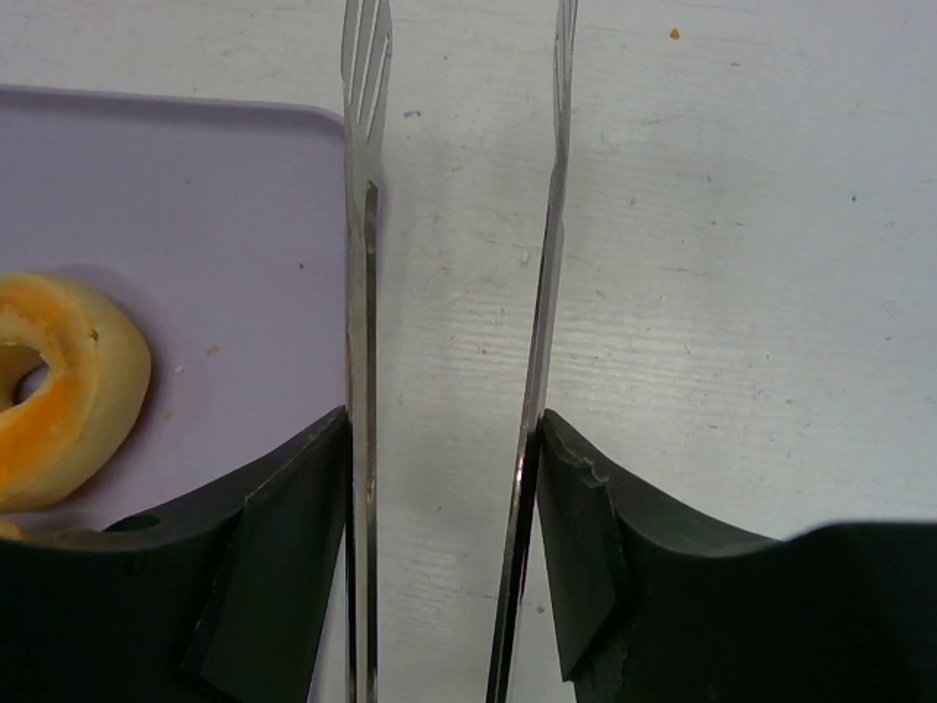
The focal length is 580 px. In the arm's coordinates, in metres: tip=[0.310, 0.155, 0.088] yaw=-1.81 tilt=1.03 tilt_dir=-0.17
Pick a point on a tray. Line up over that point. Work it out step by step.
Tray: pixel (193, 208)
Going straight down, the gripper lands at: (474, 429)
Gap right in the picture ≈ -0.116 m
Gap up in the picture ≈ 0.090 m
Picture right, in the arm's axes = (cos(yaw), sin(yaw)) = (cos(-1.81), sin(-1.81)) = (-0.237, -0.972)
Picture up, in the arm's axes = (-sin(yaw), cos(yaw)) = (0.972, -0.237)
Move = gap right * picture right + gap up * picture up = -0.116 * (-0.237, -0.972) + 0.090 * (0.972, -0.237) = (0.115, 0.091) m
Target = tip + move = (0.310, 0.155) + (0.115, 0.091) = (0.425, 0.246) m
Distance to move = sqrt(0.115^2 + 0.091^2) = 0.147 m
Lined up before the move (within 0.02 m)? 0.147 >= 0.02, so no
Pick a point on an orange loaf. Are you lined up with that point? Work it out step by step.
Orange loaf: pixel (63, 432)
Going straight down, the gripper lands at: (474, 429)
Gap right in the picture ≈ -0.135 m
Gap up in the picture ≈ -0.002 m
Picture right, in the arm's axes = (cos(yaw), sin(yaw)) = (cos(-1.81), sin(-1.81)) = (-0.237, -0.972)
Picture up, in the arm's axes = (-sin(yaw), cos(yaw)) = (0.972, -0.237)
Move = gap right * picture right + gap up * picture up = -0.135 * (-0.237, -0.972) + (-0.002) * (0.972, -0.237) = (0.030, 0.132) m
Target = tip + move = (0.310, 0.155) + (0.030, 0.132) = (0.340, 0.287) m
Distance to move = sqrt(0.030^2 + 0.132^2) = 0.135 m
Lined up (within 0.02 m)? 0.135 >= 0.02, so no
